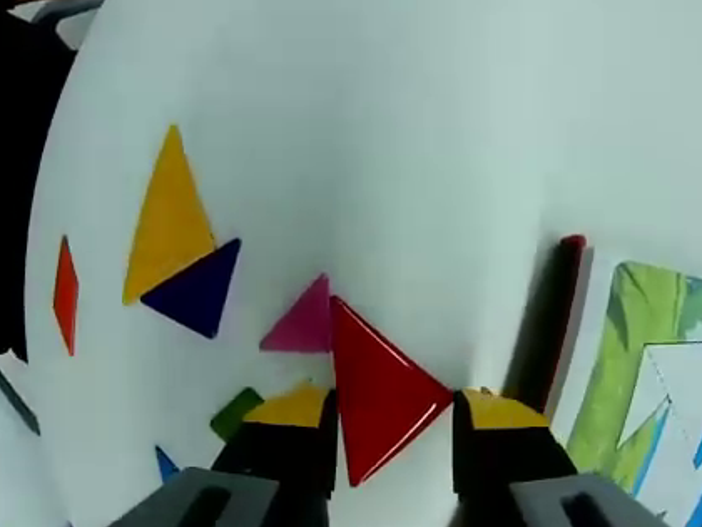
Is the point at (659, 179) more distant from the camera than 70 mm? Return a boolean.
true
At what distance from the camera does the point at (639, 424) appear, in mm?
94 mm
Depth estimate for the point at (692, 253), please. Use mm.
107 mm
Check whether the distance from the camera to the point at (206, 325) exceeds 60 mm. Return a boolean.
true
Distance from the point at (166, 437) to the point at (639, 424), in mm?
207 mm
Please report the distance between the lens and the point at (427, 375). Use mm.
124 mm
